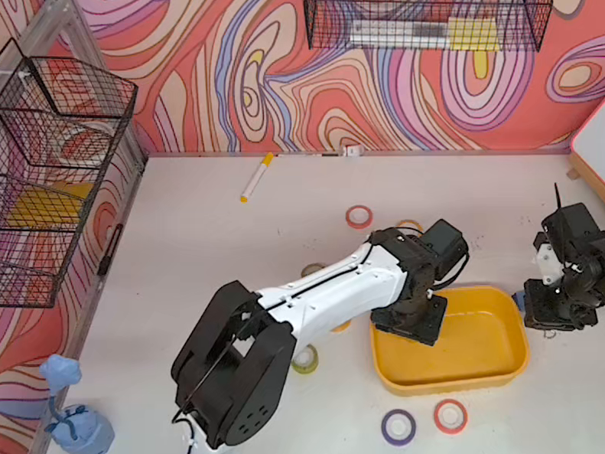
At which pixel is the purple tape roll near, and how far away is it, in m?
(398, 427), 0.857 m
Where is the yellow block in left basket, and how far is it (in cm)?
(43, 204), 72.4 cm
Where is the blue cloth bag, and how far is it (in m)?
(86, 433), 0.785 m
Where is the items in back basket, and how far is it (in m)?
(368, 32), 0.833 m
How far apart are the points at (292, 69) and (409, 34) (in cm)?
35.0
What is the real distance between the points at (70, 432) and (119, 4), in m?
0.702
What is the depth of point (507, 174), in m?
1.191
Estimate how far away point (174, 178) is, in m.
1.251
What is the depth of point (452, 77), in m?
1.128
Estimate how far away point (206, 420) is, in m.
0.512
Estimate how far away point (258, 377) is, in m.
0.486
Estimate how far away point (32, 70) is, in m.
0.843
